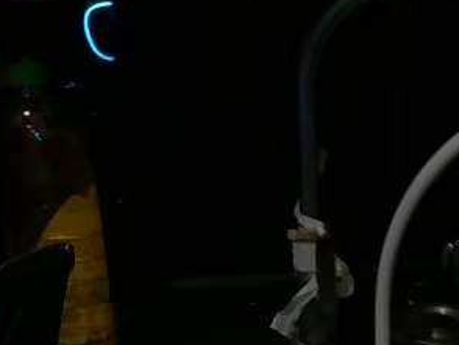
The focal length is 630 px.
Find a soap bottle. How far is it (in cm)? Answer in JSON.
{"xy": [50, 192], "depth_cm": 47.8}
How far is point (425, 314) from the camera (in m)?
0.530
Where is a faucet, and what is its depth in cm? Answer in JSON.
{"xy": [319, 319], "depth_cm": 47.3}
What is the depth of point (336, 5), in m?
0.435
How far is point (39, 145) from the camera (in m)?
0.466
